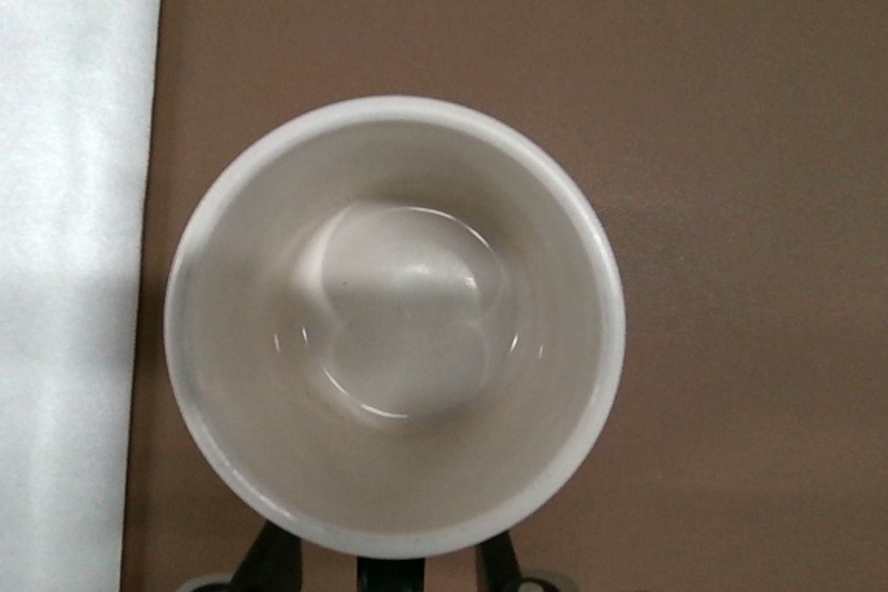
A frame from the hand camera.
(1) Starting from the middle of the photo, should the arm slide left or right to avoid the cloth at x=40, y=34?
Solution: right
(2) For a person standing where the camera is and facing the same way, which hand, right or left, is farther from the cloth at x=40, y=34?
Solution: right
